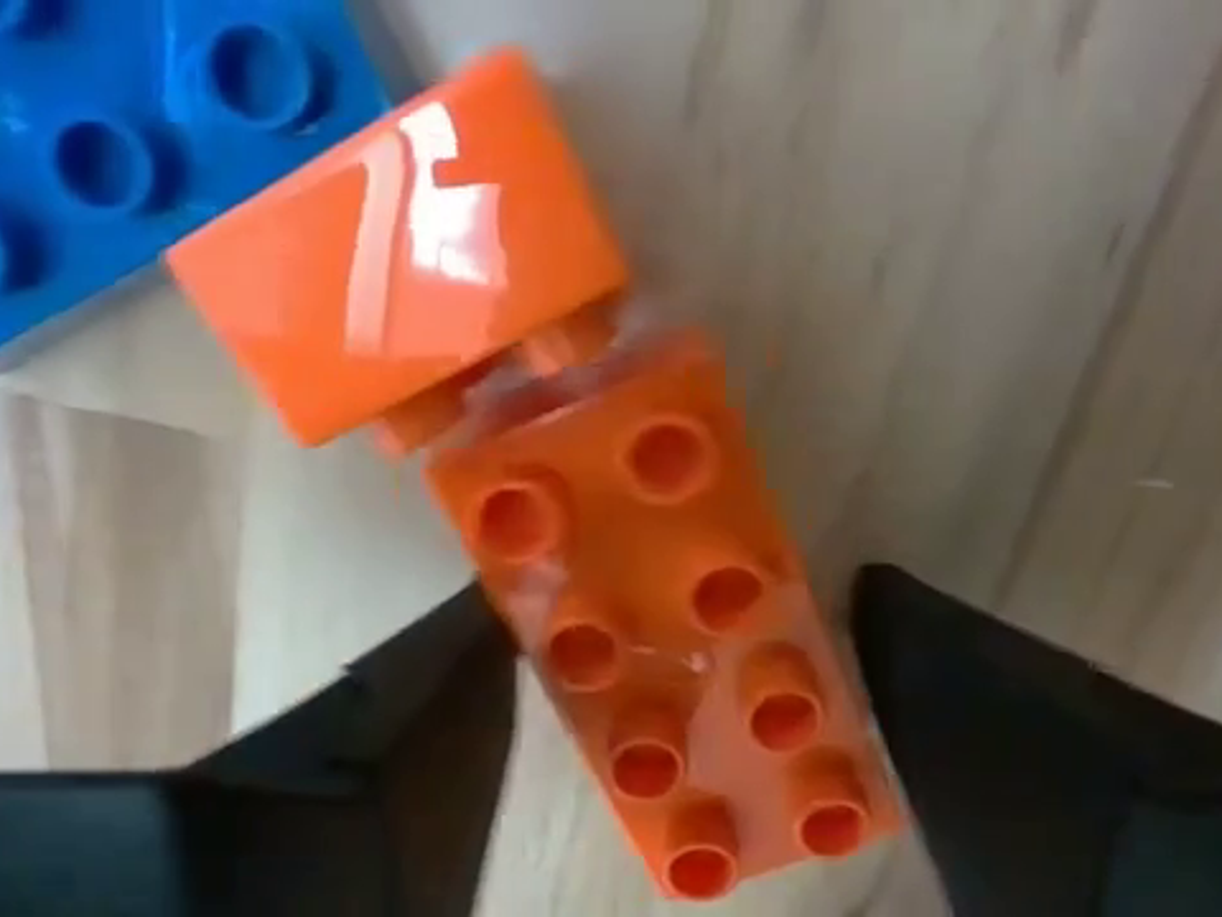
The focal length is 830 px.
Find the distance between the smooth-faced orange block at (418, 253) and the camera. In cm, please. 5.5 cm.
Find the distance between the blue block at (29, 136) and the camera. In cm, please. 6.5 cm.
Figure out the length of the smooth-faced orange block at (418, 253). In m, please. 0.028 m.
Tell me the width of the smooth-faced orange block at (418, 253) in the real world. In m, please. 0.017 m.
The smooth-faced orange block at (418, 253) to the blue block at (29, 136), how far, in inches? 1.5 in.
